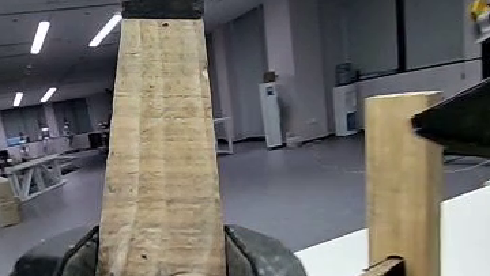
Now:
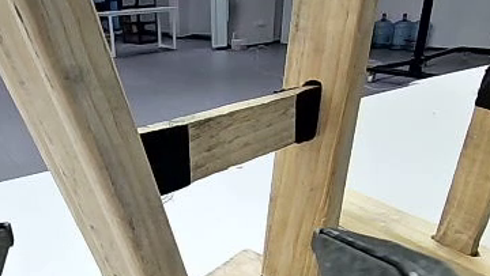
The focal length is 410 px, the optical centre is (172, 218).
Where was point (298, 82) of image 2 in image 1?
[382, 256]
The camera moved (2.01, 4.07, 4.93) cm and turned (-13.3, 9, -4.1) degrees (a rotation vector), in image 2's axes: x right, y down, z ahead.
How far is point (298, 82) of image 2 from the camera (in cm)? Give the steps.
Match in image 1: (382, 256)
Lens distortion: small
With the camera's turn undone = (382, 256) rotated by (13.3, -9, 4.1) degrees = (307, 173)
Disparity in y = 173 - 82 = 91 px
Pixels from centre = 173 - 218 = -45 px
Depth = (focal length × move down - pixels from centre × move ahead) / disparity = (410 × 4.07 - (-45) × 4.93) / 91 = (1668.7 - (-221.85)) / 91 = 1890.55 / 91 = 20.8 cm
